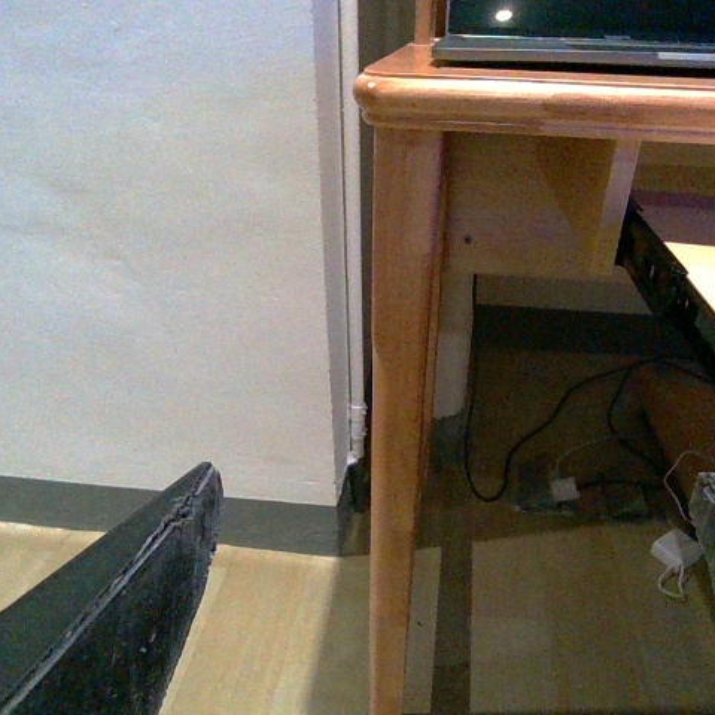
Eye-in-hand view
> Compute the distance along the gripper's forward axis from the finger tips to the table leg at (x=408, y=157). Use cm. A rough figure will do.
27 cm
